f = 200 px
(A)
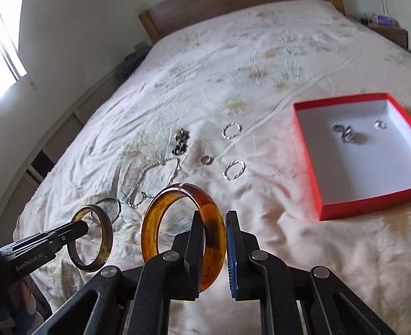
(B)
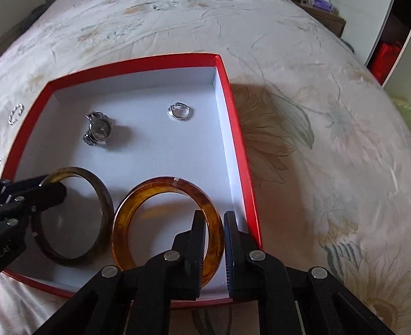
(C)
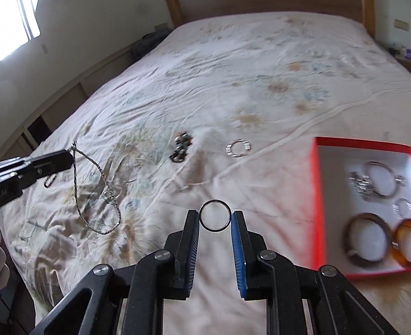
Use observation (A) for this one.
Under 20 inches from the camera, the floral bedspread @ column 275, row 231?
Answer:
Yes
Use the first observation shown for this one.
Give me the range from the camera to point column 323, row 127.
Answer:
11.6 inches
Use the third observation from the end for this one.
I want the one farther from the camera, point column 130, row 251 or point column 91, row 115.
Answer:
Point column 91, row 115
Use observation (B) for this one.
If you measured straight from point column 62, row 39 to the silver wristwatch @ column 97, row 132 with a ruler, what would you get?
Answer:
16.2 inches
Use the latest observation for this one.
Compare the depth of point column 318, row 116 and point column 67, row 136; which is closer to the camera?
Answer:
Point column 318, row 116
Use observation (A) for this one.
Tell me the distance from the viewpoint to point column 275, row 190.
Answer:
10.1 inches
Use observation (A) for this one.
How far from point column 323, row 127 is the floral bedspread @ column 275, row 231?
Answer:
7.8 inches
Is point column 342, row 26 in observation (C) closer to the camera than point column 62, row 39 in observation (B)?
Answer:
No
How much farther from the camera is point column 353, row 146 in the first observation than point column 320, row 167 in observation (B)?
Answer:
4.0 inches
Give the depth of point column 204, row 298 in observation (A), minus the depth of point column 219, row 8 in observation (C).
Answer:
-46.0 inches
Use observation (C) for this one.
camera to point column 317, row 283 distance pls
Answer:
2.3 inches
